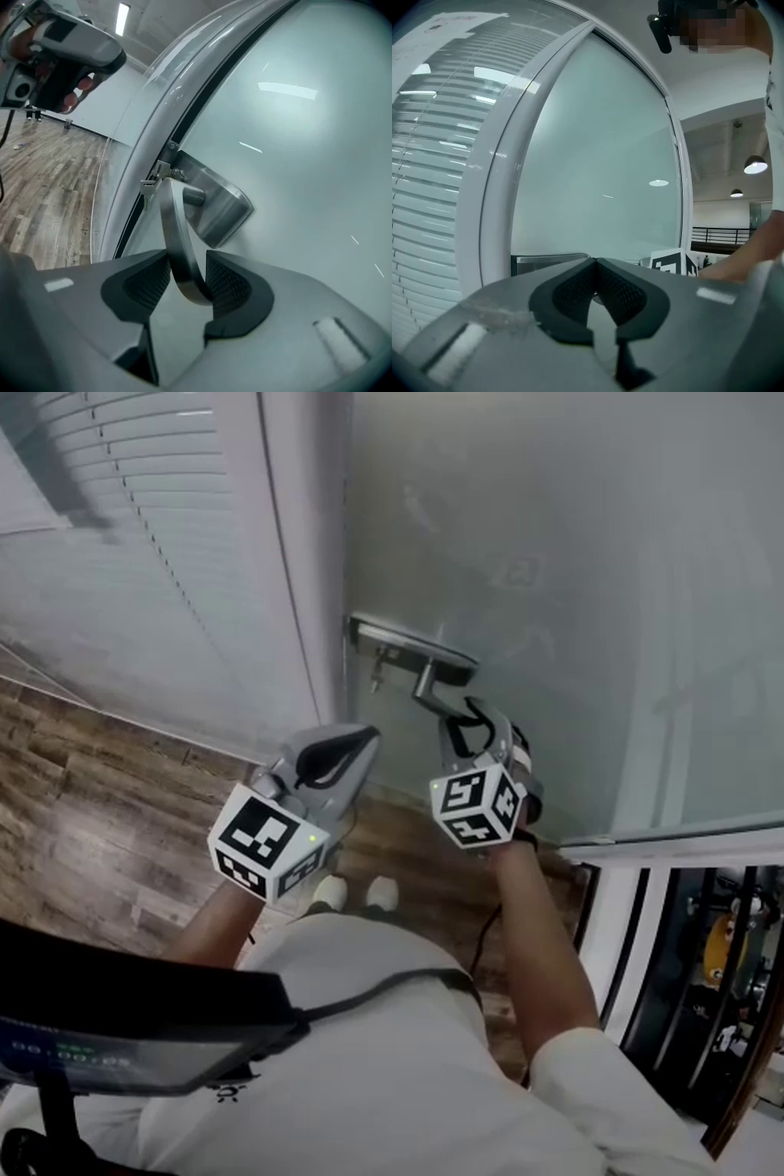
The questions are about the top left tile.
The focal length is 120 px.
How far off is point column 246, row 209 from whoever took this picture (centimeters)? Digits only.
13.5

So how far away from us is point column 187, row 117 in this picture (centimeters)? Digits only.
18.9

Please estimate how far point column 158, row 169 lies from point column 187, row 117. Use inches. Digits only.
4.6

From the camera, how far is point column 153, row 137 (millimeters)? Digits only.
189

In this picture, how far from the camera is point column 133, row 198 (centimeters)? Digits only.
24.0

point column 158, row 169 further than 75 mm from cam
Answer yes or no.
yes

